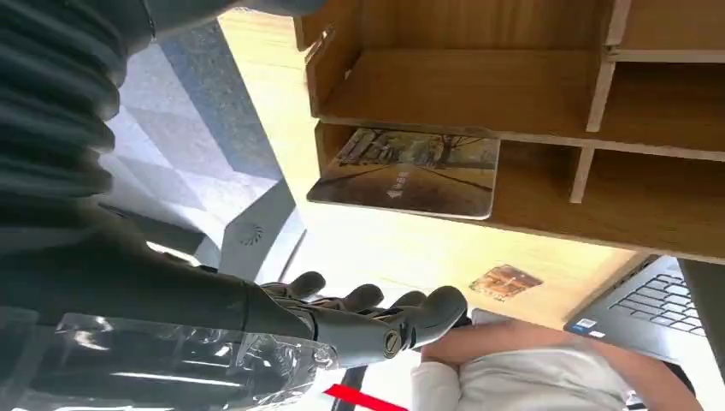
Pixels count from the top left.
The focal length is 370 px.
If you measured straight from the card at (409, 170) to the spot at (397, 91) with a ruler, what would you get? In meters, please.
0.049
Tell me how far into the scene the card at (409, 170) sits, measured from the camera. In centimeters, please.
11.9
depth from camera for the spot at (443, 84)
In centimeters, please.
15.0
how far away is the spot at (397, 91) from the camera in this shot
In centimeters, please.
15.2
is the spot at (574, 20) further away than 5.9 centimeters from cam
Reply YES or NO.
YES
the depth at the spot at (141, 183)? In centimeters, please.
272.1
